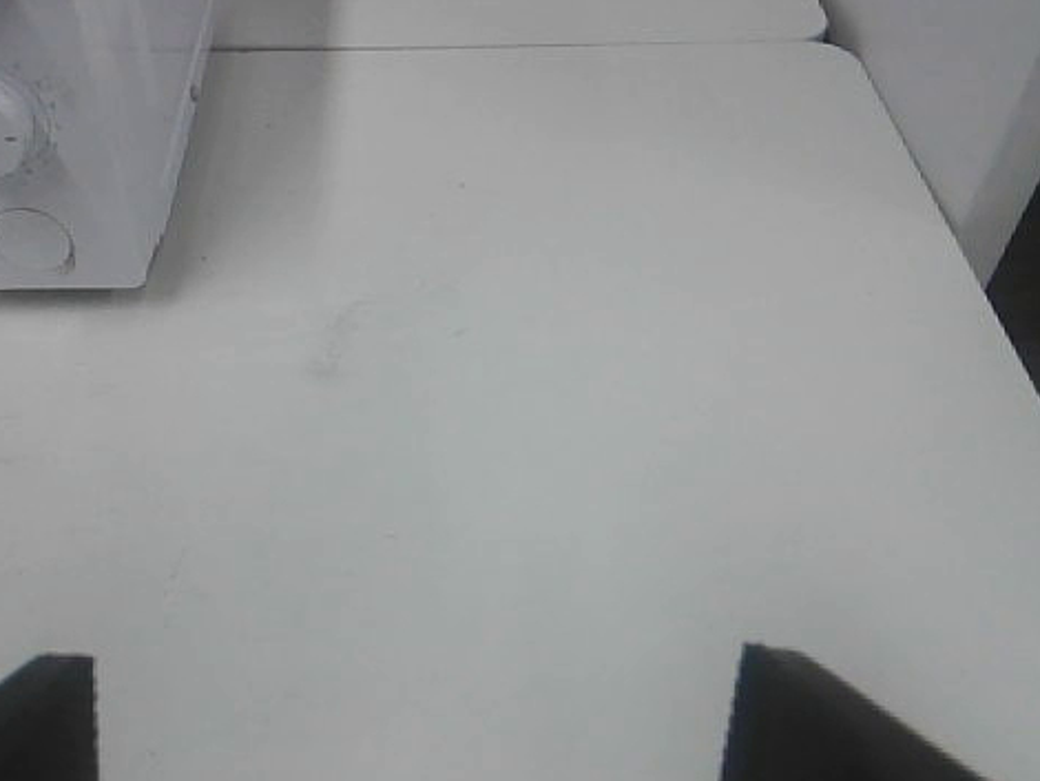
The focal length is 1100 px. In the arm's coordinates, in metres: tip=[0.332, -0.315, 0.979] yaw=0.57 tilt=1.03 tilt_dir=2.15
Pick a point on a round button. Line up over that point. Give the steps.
Round button: pixel (29, 242)
Spot straight below the gripper: below the picture
Error right in the picture ≈ -0.165 m
Error up in the picture ≈ 0.333 m
Picture right, in the arm's axes = (cos(yaw), sin(yaw)) = (cos(0.57), sin(0.57)) = (0.842, 0.540)
Picture up, in the arm's axes = (-sin(yaw), cos(yaw)) = (-0.540, 0.842)
Move = error right × picture right + error up × picture up = -0.165 × (0.842, 0.540) + 0.333 × (-0.540, 0.842) = (-0.319, 0.191) m
New position = tip + move = (0.332, -0.315) + (-0.319, 0.191) = (0.013, -0.124) m
Length of the move = √((-0.319)² + 0.191²) = 0.372 m
Lined up already (within 0.02 m)? 0.372 ≥ 0.02, so no
